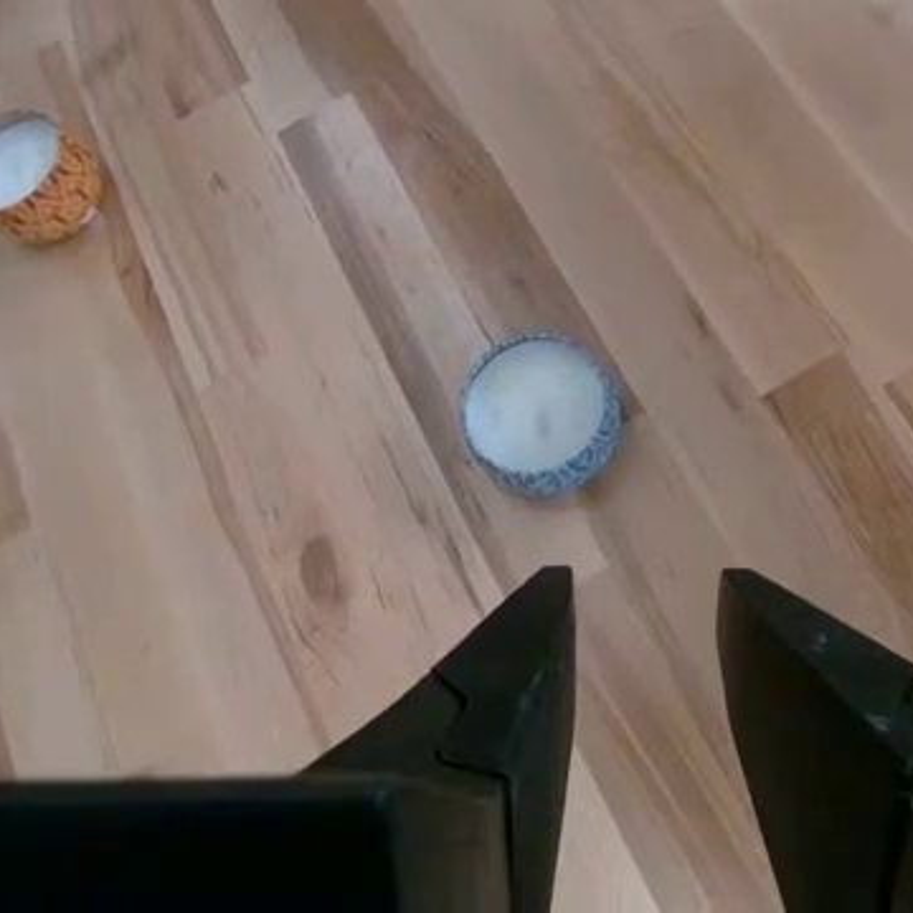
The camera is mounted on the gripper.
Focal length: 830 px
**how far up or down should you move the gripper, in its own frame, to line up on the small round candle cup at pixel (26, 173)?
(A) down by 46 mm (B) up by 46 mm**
(B)

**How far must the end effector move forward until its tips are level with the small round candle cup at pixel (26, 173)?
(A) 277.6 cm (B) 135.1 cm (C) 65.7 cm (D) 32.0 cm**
(D)

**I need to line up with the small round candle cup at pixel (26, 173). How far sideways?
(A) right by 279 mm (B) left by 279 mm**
(B)

